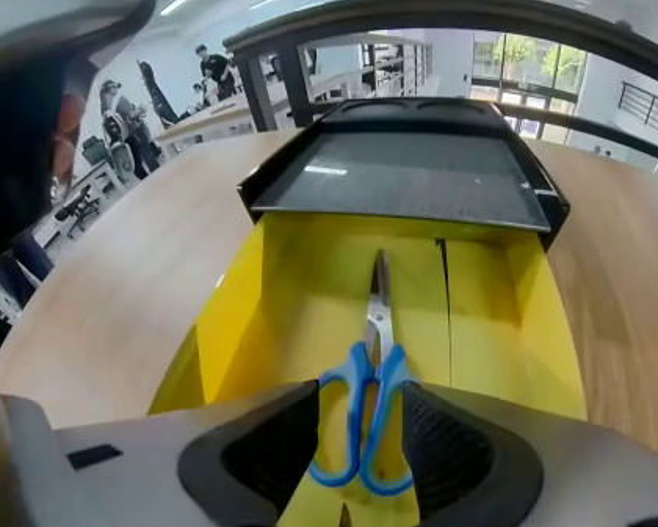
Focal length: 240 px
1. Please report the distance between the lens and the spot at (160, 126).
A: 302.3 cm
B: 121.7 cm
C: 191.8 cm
A
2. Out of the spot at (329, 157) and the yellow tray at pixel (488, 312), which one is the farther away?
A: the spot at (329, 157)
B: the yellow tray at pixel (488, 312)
A
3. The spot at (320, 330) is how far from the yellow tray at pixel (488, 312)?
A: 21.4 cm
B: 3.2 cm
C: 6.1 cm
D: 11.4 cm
D
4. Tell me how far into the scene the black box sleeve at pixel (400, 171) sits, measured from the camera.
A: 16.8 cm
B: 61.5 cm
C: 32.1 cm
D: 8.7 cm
A
